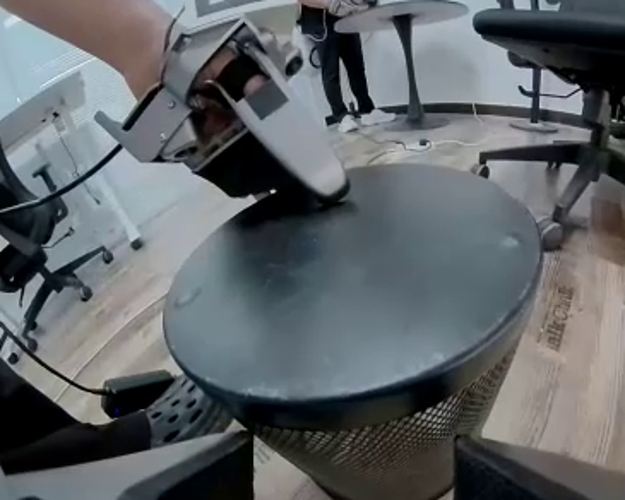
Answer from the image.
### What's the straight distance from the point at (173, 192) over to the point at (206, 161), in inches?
74.9 in

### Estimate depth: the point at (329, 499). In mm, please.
208 mm

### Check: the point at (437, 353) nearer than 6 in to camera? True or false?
true

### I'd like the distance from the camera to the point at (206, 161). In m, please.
0.194 m

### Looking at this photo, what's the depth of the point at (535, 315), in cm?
31.4 cm

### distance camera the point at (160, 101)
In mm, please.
155 mm

